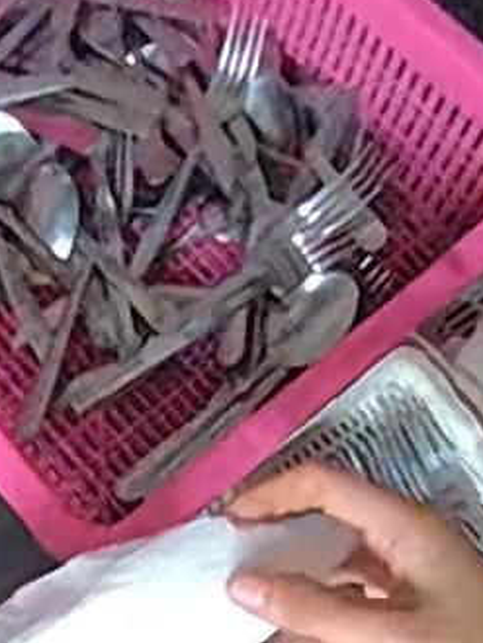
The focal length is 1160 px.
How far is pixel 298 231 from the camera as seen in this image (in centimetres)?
59.8

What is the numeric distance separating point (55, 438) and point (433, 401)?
0.652ft

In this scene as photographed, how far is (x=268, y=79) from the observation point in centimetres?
64.2

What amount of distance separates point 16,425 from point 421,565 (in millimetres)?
304

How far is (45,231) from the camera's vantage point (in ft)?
2.09

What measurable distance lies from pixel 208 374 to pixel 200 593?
26.0cm

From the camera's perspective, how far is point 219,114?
65.2 centimetres

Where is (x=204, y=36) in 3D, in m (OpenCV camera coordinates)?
(-0.022, -0.162, 0.677)

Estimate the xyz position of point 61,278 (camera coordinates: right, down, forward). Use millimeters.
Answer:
(-98, -23, 632)

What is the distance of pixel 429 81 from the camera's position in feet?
1.99

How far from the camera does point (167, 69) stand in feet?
2.19

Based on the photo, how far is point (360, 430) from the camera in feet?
2.02

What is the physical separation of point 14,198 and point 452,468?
277 millimetres

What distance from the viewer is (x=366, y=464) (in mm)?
612

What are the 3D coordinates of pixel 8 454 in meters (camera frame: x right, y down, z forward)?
(-0.100, 0.057, 0.491)

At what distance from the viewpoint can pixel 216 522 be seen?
0.37 m

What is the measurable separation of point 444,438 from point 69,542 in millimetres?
225
